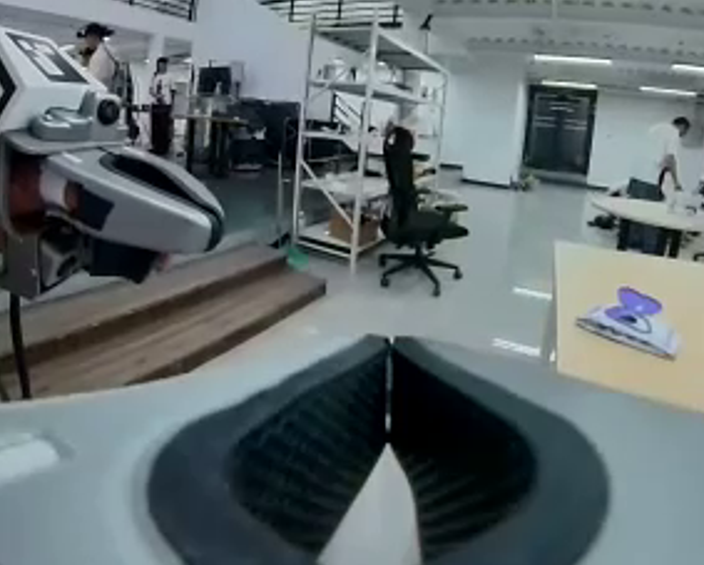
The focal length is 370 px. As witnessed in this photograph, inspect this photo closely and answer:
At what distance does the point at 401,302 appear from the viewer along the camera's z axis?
8.611ft

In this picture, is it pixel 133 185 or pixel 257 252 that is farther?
pixel 257 252

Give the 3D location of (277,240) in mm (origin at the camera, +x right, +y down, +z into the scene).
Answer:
(-619, -333, 3112)

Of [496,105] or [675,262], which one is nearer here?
[675,262]

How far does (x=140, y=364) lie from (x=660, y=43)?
6998mm

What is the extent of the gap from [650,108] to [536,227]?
3.399m

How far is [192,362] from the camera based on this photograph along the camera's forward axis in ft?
5.891

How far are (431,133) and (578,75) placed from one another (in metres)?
3.244

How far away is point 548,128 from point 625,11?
2553mm

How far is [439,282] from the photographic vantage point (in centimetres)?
277.2

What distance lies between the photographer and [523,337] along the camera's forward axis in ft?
7.379

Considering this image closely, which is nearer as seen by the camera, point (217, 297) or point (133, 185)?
point (133, 185)

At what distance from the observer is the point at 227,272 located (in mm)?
2353

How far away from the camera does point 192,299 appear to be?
2125mm

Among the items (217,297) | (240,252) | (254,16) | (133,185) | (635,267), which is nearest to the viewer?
(133,185)

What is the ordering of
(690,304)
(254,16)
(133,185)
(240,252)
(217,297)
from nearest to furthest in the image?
(133,185) → (690,304) → (217,297) → (240,252) → (254,16)

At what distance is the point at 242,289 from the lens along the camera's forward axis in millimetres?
2389

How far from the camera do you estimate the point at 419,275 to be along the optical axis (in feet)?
10.035

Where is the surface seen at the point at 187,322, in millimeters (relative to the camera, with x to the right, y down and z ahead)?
(-856, 237, 1985)

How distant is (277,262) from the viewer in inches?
105.33

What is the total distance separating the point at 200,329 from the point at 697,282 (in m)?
2.157

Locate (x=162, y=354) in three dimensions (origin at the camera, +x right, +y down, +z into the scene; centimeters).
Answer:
(-86.1, 36.4, 172.5)

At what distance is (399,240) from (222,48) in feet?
21.885
